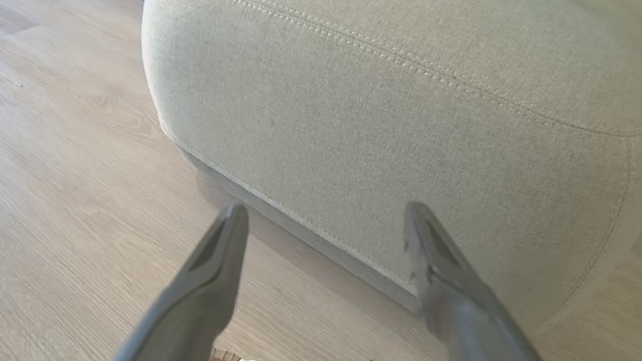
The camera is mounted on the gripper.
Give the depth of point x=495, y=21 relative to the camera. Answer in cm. Point x=495, y=21 sits about 31.2 centimeters away.
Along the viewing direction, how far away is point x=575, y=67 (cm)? I'd estimate 28.4 centimeters.
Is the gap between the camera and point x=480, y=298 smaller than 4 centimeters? no
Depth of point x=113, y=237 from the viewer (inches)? Point x=113, y=237 sits about 22.6 inches away.
